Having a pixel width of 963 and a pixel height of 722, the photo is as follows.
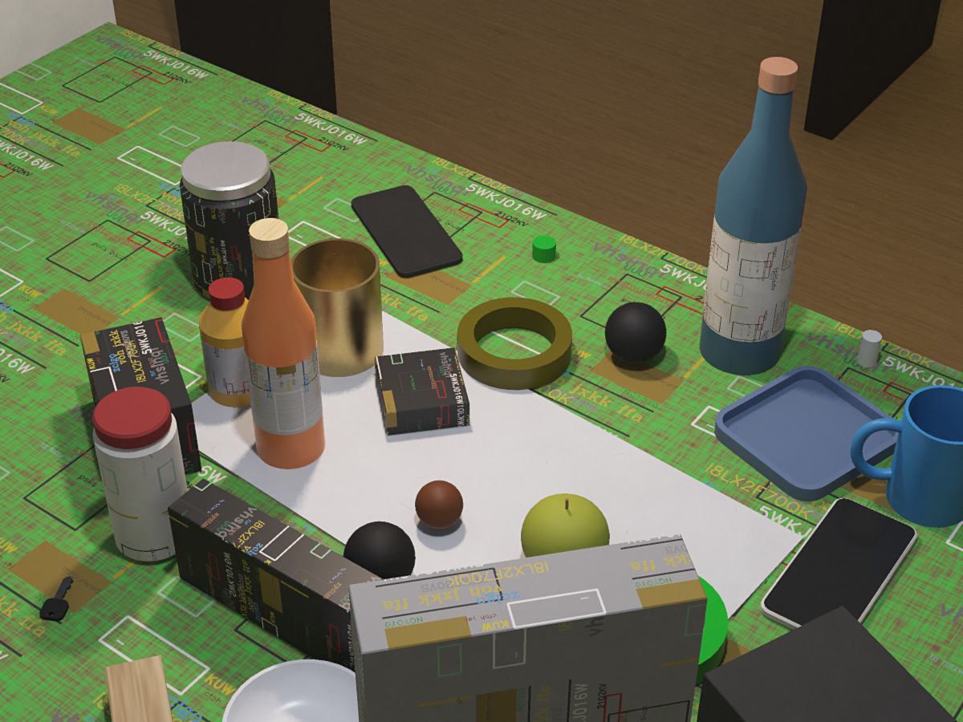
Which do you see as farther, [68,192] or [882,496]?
[68,192]

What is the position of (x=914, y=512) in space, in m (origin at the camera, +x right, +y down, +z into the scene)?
(0.358, 0.125, 1.318)

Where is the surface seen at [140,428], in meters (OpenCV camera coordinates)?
(-0.258, 0.051, 1.204)

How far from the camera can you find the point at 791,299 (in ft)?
9.746

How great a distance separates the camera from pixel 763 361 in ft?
4.795

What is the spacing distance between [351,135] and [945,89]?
2.157 m

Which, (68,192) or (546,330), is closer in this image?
(546,330)

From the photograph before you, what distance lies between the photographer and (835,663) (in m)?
1.141

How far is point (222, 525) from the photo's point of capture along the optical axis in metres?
1.209

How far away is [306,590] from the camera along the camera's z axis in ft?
3.817

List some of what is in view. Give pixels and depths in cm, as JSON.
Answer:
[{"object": "tray", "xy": [803, 432], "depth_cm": 140.4}, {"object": "jar", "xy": [139, 469], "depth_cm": 121.7}]

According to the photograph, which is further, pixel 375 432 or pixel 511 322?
pixel 511 322

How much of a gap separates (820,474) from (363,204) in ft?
1.878

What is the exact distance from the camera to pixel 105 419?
1.212 metres

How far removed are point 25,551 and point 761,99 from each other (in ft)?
2.321

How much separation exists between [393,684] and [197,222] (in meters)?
0.711

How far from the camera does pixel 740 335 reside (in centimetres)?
143.9

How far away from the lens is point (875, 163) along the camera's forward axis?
332.3 cm
